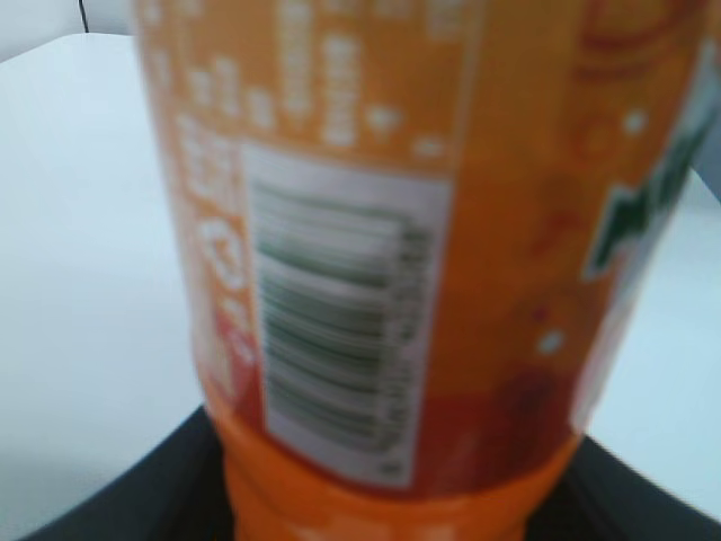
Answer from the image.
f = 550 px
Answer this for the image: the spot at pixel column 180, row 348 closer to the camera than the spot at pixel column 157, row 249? yes
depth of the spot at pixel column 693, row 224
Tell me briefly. Roughly 0.335 metres from the viewpoint.
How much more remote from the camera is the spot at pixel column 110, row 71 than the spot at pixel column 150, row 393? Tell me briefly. Something like 0.242 metres.
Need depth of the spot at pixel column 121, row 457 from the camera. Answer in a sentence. The camera is 0.198 metres from the spot at pixel column 121, row 457.
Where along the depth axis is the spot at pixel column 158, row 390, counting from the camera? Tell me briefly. About 0.222 metres.
